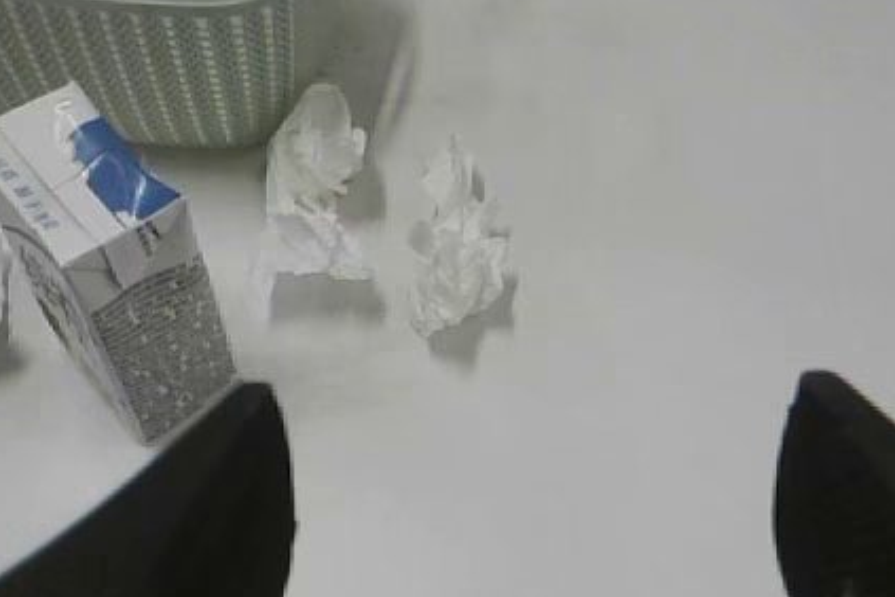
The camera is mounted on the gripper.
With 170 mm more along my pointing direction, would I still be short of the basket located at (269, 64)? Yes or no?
Yes
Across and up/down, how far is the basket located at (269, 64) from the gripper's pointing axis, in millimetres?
97 mm to the left, 26 mm down
